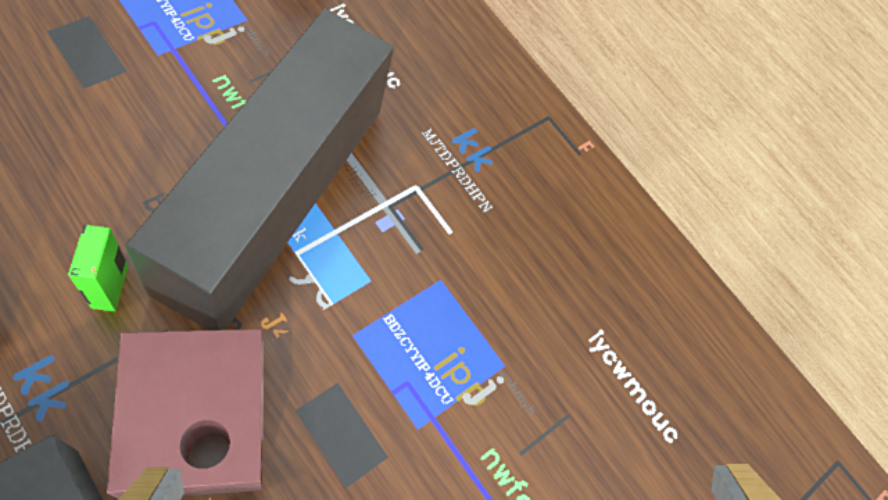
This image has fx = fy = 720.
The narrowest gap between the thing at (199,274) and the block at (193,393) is 0.8 cm.
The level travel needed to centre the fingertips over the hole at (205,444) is 8.5 cm.
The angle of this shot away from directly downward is 27 degrees.
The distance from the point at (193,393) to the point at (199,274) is 6.4 cm.
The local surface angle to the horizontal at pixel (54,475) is 0 degrees.
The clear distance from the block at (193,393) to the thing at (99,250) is 2.8 cm.
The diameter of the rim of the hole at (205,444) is 2.5 cm.
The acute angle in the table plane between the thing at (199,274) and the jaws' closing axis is 63 degrees.
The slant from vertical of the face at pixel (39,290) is 90 degrees.
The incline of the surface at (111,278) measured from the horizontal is 90 degrees.
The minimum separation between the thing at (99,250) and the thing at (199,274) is 1.5 cm.
